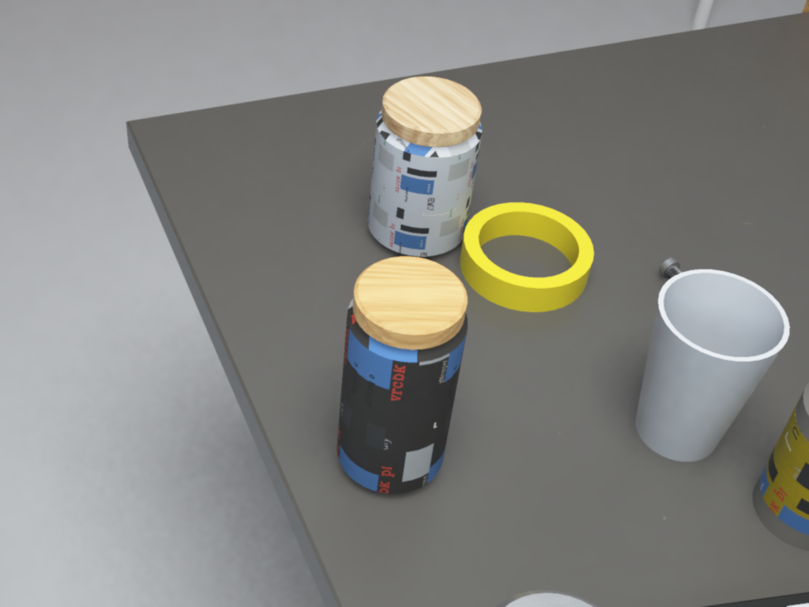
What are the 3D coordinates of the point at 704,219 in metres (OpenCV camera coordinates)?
(0.246, -0.069, 0.897)

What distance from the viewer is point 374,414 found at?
0.62 m

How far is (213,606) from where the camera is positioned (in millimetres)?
1290

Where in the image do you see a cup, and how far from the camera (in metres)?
(697, 377), 0.645 metres

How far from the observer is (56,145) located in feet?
6.25

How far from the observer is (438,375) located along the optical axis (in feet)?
1.96

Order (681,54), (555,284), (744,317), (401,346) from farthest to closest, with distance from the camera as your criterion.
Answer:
1. (681,54)
2. (555,284)
3. (744,317)
4. (401,346)

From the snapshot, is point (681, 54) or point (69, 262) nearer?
point (681, 54)

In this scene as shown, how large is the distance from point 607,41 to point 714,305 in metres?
1.76

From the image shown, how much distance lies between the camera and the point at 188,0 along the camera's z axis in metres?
2.31

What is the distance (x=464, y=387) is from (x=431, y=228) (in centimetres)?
13.2

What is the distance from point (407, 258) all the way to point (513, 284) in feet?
0.61

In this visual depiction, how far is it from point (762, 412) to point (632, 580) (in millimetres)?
177

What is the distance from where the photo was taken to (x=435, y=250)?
0.82 m

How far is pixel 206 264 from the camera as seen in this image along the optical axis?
0.80 meters

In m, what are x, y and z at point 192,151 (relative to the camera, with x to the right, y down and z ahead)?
(-0.175, -0.125, 0.900)

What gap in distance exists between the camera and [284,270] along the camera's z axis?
0.81m

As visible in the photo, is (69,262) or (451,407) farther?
(69,262)
